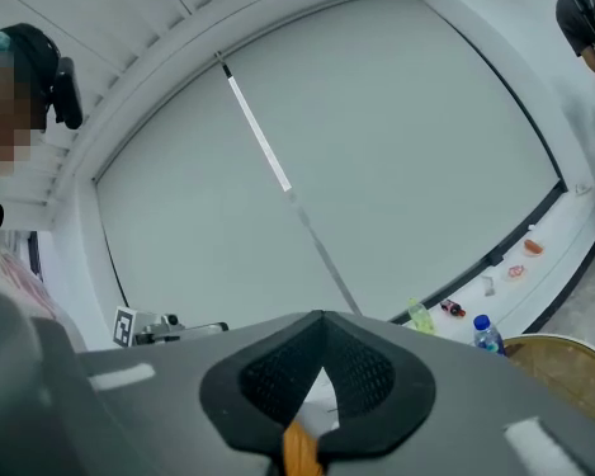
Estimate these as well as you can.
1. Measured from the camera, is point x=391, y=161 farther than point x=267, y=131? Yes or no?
no
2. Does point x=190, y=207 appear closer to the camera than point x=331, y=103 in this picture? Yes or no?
no
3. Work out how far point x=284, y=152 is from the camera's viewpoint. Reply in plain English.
The z-distance from the camera to point x=284, y=152 is 97.8cm.
